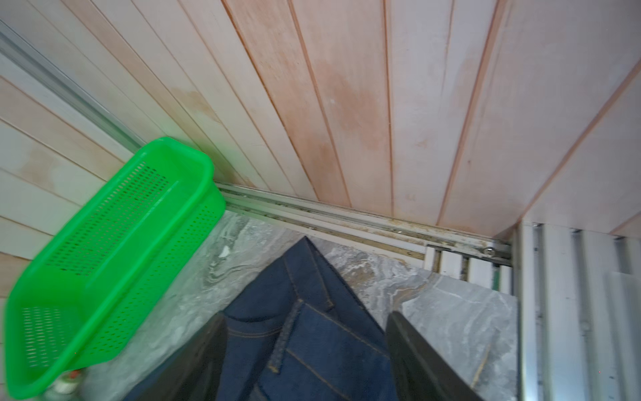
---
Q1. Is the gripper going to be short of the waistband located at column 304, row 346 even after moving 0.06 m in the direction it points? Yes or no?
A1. yes

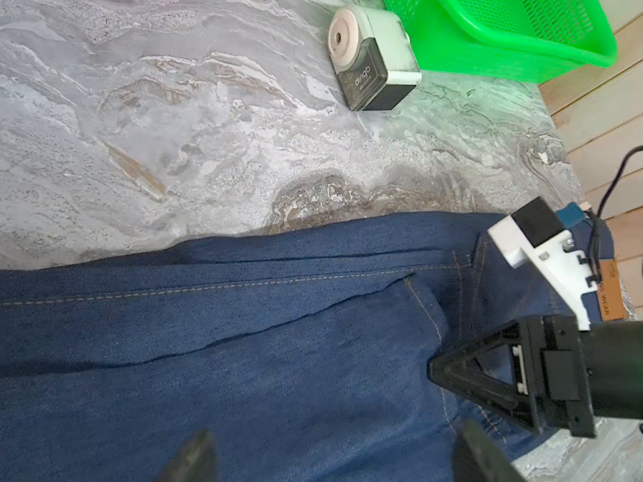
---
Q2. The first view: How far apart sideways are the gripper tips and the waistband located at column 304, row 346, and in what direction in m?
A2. left 0.007

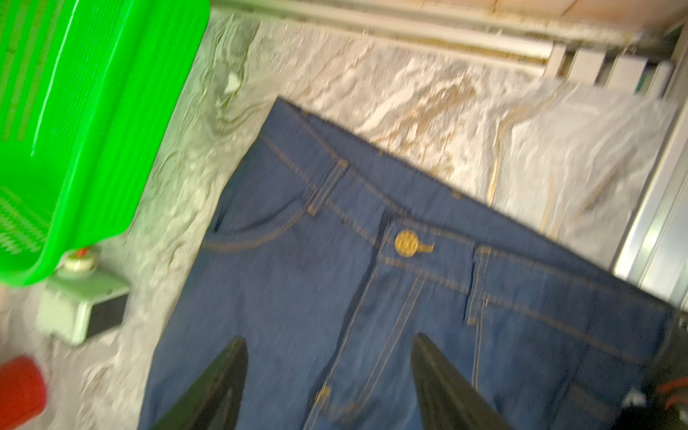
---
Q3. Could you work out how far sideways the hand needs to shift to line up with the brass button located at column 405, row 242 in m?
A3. right 0.070

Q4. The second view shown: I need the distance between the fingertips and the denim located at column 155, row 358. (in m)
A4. 0.171

